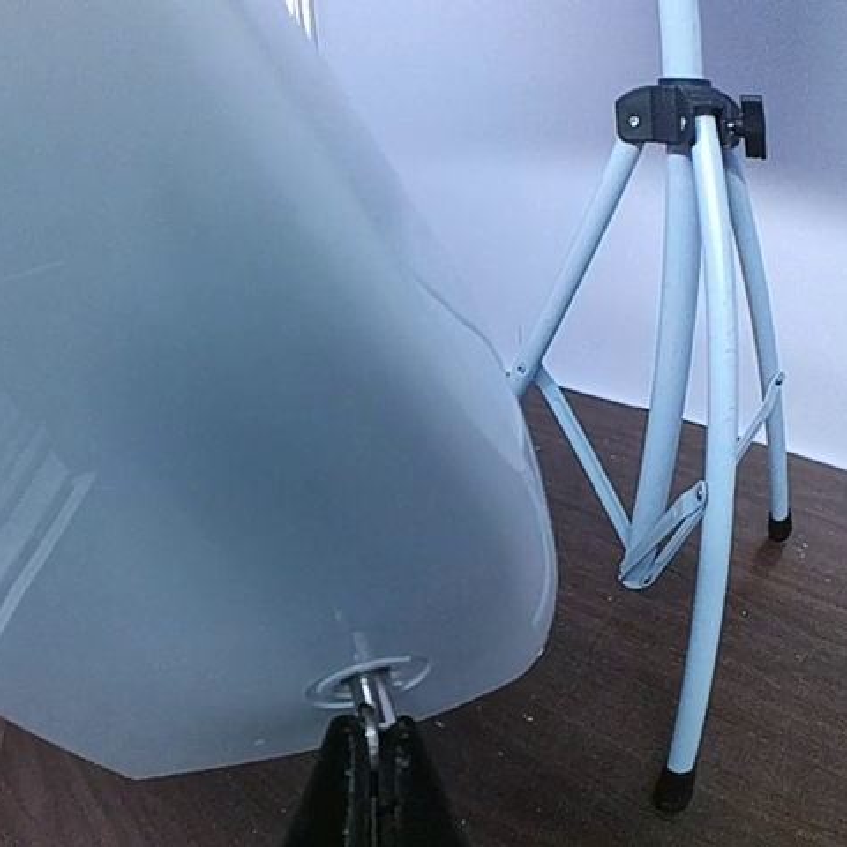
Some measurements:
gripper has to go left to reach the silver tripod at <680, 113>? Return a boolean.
False
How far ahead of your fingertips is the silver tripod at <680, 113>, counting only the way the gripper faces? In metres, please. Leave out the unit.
0.18
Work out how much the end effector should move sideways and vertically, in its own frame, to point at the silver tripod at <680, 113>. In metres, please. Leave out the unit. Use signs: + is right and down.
(0.13, -0.12)
